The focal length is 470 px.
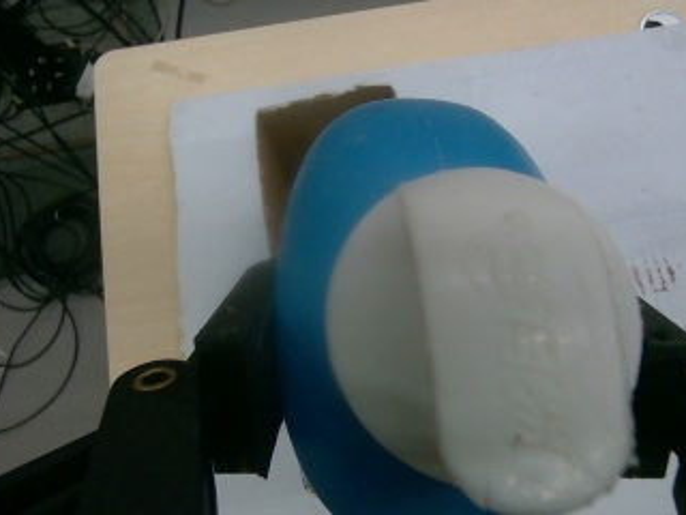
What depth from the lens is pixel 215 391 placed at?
0.07m

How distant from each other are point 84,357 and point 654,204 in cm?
117.9

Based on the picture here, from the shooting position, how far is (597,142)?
463mm

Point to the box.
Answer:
(279, 162)

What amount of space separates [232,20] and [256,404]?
1.42 metres

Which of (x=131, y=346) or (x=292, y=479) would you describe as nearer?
(x=292, y=479)

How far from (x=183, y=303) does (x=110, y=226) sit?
4.77 inches

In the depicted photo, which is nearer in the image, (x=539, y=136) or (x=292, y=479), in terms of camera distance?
(x=292, y=479)

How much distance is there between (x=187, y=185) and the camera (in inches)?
19.73

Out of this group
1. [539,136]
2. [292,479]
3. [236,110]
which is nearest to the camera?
[292,479]

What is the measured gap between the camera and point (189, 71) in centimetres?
53.4

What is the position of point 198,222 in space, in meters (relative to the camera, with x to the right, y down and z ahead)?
(-0.149, -0.037, 0.492)

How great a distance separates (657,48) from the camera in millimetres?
476

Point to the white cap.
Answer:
[483, 340]

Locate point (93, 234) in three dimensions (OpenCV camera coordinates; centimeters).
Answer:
(-59.5, -5.4, 115.3)

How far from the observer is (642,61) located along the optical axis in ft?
1.56

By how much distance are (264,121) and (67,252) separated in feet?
3.35

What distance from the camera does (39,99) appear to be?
4.045ft

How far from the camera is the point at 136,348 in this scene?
0.48 m
